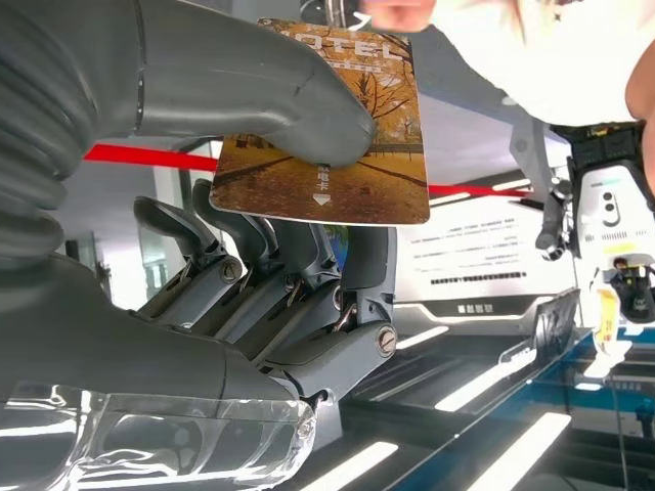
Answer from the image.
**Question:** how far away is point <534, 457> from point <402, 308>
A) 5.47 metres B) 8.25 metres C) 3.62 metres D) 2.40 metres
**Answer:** A)

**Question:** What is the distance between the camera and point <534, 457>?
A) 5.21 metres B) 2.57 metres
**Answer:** B)

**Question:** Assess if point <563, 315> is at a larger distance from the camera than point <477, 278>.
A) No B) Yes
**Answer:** A)

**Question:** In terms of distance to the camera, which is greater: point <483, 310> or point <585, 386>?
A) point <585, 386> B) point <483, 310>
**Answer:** B)

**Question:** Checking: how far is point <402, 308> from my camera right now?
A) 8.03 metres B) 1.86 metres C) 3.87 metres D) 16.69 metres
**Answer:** A)

